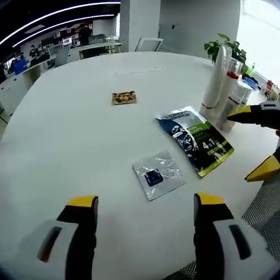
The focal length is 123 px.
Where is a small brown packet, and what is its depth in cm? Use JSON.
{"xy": [123, 98], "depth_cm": 31.5}
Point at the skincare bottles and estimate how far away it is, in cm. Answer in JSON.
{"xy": [224, 87], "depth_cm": 21.9}
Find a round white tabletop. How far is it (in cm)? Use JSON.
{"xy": [68, 134], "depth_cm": 22.5}
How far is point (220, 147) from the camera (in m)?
0.214
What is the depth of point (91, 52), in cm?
224.6
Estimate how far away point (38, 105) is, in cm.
30.5
